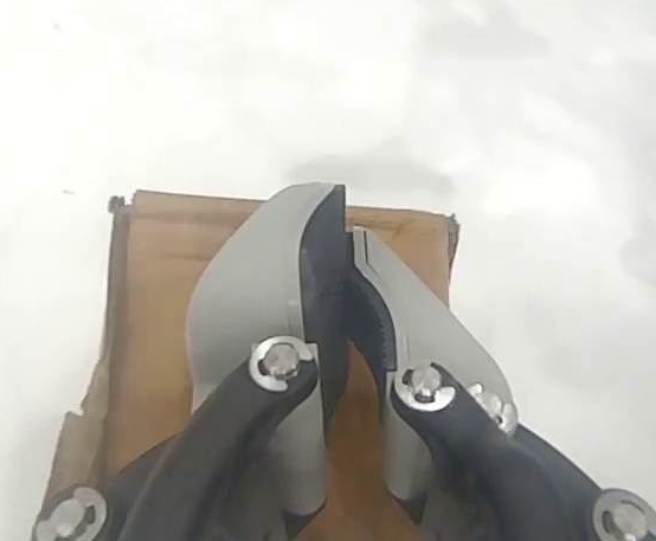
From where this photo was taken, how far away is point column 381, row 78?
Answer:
Roughly 24.6 centimetres.
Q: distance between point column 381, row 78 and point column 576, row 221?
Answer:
It comes to 10.5 centimetres.
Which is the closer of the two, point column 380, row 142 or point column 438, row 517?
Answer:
Point column 438, row 517 sits closer.
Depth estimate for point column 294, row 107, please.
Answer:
About 23.7 centimetres.
